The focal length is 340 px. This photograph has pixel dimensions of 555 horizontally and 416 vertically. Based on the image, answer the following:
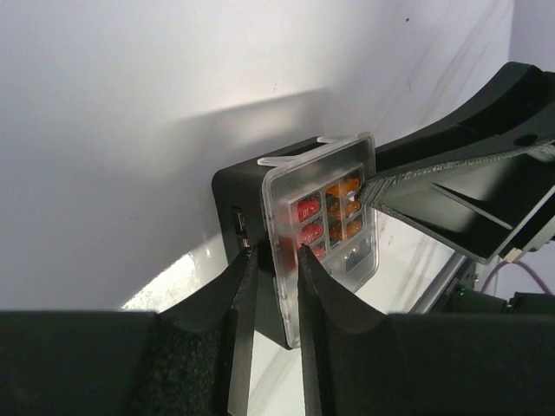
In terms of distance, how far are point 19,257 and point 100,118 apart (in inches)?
1.93

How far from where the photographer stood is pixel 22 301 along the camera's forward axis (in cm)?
10.2

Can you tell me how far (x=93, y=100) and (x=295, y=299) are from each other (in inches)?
4.13

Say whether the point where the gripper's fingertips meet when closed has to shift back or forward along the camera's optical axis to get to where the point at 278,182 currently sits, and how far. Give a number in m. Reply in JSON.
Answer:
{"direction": "back", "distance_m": 0.022}

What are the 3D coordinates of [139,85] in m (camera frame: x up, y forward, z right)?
(0.042, 0.116, -0.050)

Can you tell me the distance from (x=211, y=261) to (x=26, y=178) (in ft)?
0.258

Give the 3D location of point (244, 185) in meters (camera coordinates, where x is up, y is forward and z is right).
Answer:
(0.008, 0.132, -0.015)

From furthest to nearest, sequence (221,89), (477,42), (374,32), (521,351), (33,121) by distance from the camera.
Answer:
(477,42)
(374,32)
(221,89)
(33,121)
(521,351)

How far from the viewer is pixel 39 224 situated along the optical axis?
0.335 feet

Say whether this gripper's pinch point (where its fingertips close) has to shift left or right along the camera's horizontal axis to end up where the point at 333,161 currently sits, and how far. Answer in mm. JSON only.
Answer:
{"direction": "right", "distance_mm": 28}

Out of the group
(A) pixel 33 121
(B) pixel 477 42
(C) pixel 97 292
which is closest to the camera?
(A) pixel 33 121

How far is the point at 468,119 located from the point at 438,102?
167 millimetres

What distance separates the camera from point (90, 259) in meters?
0.115

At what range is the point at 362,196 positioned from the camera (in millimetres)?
169

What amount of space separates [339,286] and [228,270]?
1.44 inches

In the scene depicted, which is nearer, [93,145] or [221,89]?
[93,145]

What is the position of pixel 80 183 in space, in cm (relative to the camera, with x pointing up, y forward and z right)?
(0.8, 10.8, -6.6)

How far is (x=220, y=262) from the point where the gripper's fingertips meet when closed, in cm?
2.7

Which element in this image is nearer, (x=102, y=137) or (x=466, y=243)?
(x=102, y=137)

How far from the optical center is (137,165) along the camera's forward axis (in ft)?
0.397

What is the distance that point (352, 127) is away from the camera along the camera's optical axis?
0.224 metres

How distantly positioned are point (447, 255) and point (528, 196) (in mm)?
297

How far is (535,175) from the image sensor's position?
0.159 metres

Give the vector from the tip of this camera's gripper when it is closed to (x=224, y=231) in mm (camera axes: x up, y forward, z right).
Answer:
(7, 5, -21)

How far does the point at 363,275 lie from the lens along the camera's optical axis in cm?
18.4

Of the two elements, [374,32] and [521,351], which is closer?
[521,351]

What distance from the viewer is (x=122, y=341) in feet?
0.126
